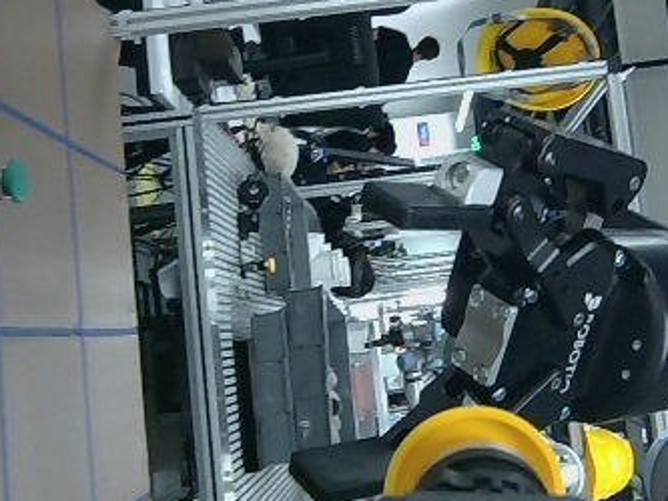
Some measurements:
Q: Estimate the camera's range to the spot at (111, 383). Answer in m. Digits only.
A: 1.281
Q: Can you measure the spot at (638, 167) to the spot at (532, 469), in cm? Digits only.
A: 15.6
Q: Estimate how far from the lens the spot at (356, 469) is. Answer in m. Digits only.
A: 0.290
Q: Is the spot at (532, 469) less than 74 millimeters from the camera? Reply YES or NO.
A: NO.
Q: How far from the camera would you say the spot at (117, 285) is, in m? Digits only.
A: 1.357
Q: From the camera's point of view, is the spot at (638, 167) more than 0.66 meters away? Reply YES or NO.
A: NO.
